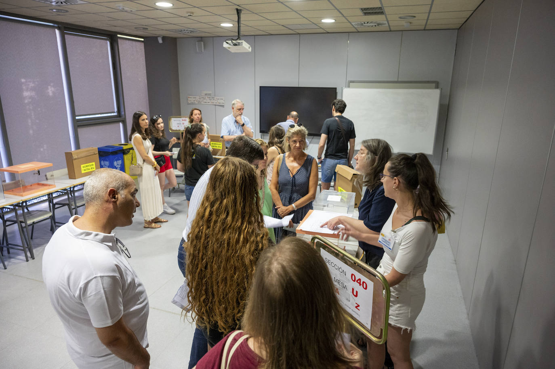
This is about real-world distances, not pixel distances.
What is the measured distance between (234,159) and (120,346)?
86 cm

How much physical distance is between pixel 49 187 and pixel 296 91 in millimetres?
4645

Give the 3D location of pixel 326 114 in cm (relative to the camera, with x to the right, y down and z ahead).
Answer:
(98, -142, 673)

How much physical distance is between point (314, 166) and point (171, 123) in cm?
450

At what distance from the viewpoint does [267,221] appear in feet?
5.82

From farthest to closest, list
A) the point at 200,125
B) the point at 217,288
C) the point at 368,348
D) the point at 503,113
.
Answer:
the point at 200,125 > the point at 503,113 > the point at 368,348 > the point at 217,288

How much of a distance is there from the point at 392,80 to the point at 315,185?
414 centimetres

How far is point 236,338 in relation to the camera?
0.84 meters

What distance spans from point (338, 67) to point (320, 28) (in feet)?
2.98

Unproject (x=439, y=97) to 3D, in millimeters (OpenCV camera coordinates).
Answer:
(2791, -1509, 5773)

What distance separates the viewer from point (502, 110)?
7.80 ft

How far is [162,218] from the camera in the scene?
5031 mm

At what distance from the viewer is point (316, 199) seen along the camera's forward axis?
2.81 meters

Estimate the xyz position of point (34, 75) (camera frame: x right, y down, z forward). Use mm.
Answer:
(-4060, -1816, 5582)

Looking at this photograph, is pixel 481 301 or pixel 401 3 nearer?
pixel 481 301

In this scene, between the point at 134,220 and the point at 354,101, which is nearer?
the point at 134,220

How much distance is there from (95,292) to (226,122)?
15.8 feet

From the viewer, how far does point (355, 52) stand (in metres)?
6.38

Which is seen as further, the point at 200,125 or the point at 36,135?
the point at 36,135

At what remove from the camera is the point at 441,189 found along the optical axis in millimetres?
1965

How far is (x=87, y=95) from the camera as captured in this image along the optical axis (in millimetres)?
6773

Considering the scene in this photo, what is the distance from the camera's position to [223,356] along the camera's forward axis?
32.1 inches

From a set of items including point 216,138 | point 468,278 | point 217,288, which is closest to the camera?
point 217,288
